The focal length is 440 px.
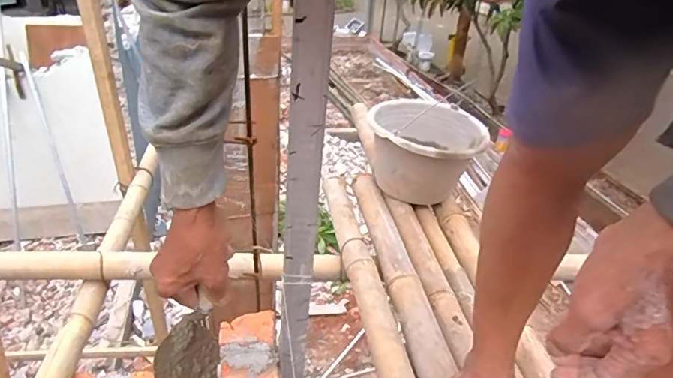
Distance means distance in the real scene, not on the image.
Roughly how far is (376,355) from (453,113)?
2.368ft

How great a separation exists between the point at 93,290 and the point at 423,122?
3.135 feet

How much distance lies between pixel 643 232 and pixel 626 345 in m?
0.092

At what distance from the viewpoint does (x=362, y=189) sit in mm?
1276

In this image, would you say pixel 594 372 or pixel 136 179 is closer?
pixel 594 372

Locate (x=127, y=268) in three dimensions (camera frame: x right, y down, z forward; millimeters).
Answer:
(-489, 187, 974)

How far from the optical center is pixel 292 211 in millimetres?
495

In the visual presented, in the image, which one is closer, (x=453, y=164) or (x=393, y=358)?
(x=393, y=358)

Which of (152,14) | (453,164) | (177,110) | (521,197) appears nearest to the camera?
(152,14)

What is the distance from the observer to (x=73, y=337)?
853 millimetres

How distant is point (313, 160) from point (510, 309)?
0.359 m

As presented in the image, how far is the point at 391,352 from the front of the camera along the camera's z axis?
80.5 centimetres

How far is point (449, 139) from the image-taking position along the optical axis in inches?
49.31

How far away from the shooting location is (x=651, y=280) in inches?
14.91

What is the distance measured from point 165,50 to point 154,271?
240mm

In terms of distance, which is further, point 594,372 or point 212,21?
point 594,372

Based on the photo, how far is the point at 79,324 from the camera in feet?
2.880

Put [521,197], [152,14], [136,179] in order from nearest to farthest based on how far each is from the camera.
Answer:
1. [152,14]
2. [521,197]
3. [136,179]

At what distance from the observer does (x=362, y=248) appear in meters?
1.058

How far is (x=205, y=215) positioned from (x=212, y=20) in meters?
0.183

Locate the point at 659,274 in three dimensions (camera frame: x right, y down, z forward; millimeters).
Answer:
(238, 63, 378)

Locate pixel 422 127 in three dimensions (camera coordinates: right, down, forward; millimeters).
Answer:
(228, -175, 1280)

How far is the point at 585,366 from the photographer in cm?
44.0
